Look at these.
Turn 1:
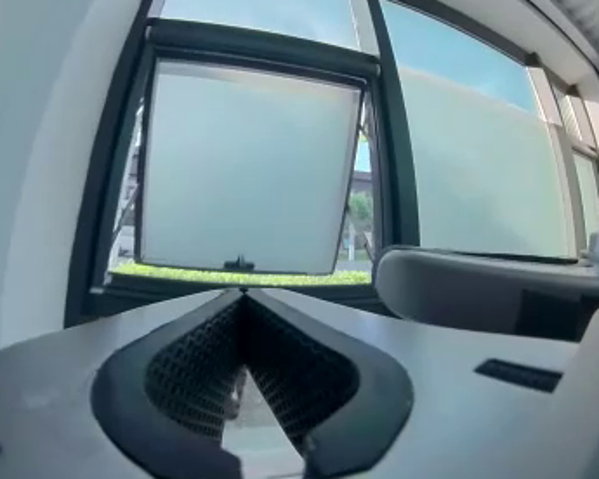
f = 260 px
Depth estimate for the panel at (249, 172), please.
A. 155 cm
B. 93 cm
B.

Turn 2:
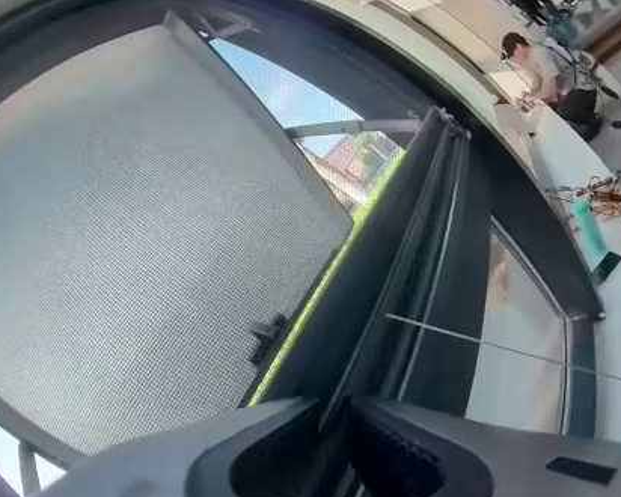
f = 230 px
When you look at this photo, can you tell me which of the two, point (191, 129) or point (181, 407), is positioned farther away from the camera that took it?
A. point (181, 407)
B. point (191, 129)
B.

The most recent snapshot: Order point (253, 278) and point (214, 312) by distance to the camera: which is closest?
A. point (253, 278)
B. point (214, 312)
B.

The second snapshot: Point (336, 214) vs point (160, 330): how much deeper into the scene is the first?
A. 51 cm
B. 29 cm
B.

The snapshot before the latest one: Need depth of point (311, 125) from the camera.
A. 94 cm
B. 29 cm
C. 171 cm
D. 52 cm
A.

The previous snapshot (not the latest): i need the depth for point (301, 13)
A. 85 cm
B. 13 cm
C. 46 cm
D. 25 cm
A.

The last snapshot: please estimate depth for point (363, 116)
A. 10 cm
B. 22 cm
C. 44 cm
C.

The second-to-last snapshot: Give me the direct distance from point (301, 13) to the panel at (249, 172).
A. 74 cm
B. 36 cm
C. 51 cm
A.

